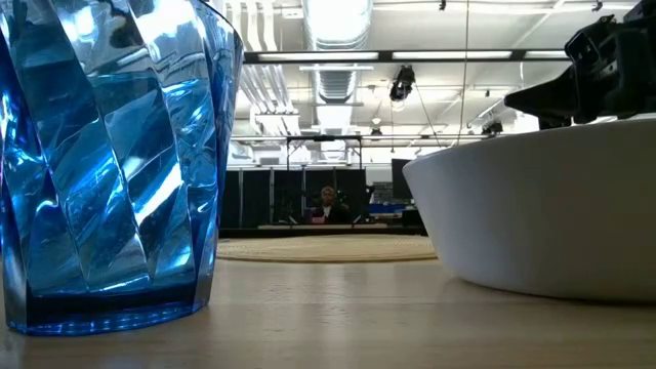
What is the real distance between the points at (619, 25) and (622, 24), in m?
0.003
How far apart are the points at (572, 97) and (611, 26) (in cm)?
8.3
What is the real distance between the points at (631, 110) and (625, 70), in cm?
10.3
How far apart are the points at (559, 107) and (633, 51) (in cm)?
8.4
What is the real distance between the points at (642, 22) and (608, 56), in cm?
7.6
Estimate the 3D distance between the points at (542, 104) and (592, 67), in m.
0.072
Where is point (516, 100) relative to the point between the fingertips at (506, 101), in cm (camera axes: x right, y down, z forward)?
0.7, 0.1, -0.9
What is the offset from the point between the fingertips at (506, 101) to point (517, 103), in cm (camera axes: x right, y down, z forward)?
0.7, 0.4, -1.0
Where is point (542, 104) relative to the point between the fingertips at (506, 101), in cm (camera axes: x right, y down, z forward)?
3.1, 0.8, -2.2
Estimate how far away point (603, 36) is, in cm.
38.1
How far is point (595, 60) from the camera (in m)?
0.399
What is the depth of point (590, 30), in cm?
39.1
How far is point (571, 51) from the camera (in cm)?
42.9
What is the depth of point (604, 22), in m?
0.376
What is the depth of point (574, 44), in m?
0.419
